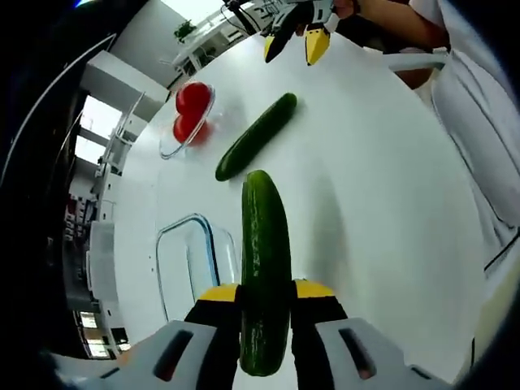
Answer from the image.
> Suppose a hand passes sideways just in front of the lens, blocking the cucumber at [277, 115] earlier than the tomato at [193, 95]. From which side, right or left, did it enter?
Right.
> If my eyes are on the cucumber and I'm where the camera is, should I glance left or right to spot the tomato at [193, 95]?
Left.
